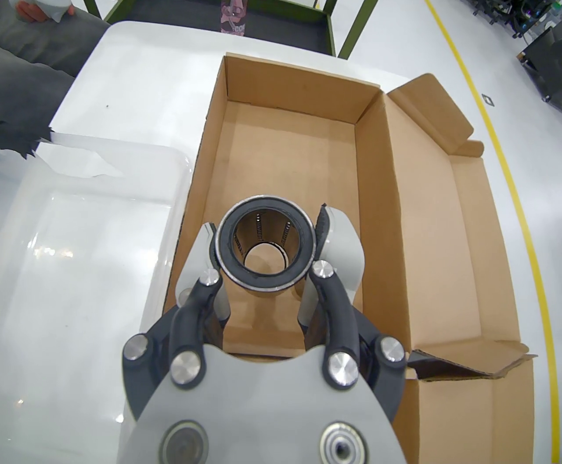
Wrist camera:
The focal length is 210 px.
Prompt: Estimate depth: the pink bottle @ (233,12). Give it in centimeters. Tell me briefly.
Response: I'd estimate 57cm.

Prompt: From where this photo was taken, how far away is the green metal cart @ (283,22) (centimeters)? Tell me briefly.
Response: The depth is 70cm.

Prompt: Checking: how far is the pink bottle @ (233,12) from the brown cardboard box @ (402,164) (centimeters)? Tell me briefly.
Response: roughly 69cm

